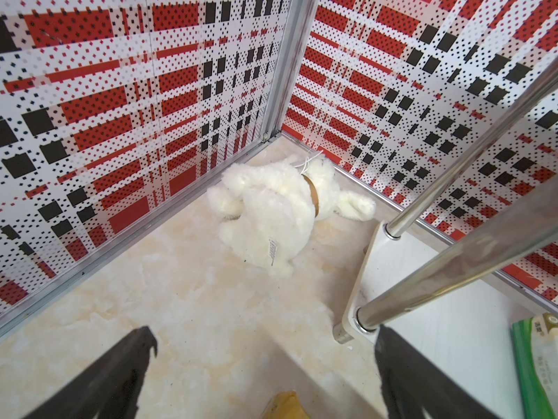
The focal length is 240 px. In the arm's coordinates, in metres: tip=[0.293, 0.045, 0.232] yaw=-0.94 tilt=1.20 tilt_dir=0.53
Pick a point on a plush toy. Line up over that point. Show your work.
Plush toy: at (270, 217)
Where the gripper would land: (212, 394)
Offset right in the image ≈ 0.041 m
Offset up in the image ≈ 0.158 m
Image right, in the arm's axes = (cos(yaw), sin(yaw)) = (cos(-0.94), sin(-0.94)) = (0.590, -0.808)
Image up, in the arm's axes = (-sin(yaw), cos(yaw)) = (0.808, 0.590)
Move = offset right × image right + offset up × image up = 0.041 × (0.590, -0.808) + 0.158 × (0.808, 0.590) = (0.152, 0.060) m
Target = tip + move = (0.293, 0.045) + (0.152, 0.060) = (0.445, 0.105) m
Length of the move = √(0.152² + 0.060²) = 0.163 m
Lined up before the move (within 0.02 m)? 0.163 ≥ 0.02, so no
